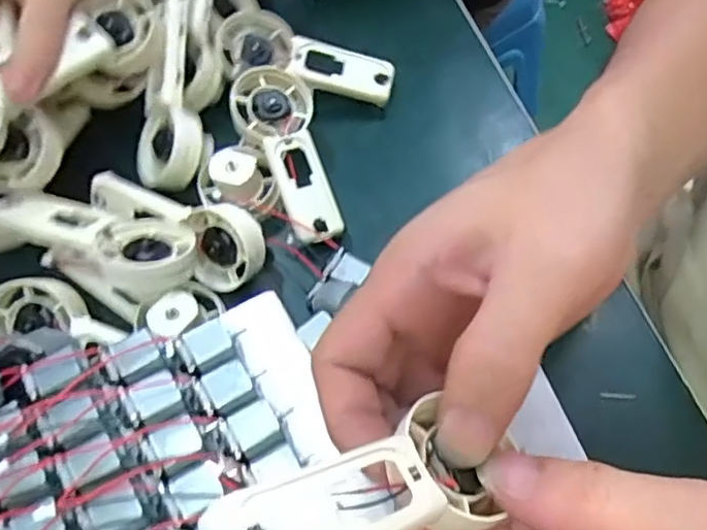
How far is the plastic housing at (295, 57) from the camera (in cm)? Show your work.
Opposite edges: (218, 38), (395, 73)
True span ≈ 9.8 cm
Span in pixels = sqrt((395 - 218)^2 + (73 - 38)^2) = 180 px
Focal length ≈ 620 px
Distance = focal length * true span / span in pixels = 620 * 9.8 / 180 = 33.8 cm
